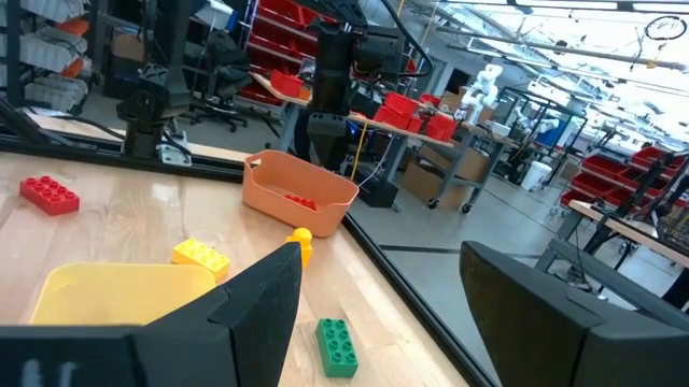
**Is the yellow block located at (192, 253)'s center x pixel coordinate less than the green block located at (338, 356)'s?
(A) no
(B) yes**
(B) yes

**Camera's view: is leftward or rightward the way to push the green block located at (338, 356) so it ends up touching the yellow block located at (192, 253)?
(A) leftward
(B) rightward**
(A) leftward

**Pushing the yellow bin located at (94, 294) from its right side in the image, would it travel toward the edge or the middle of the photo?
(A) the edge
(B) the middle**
(A) the edge

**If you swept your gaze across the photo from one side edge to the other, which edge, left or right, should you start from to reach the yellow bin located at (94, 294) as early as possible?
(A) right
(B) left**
(B) left

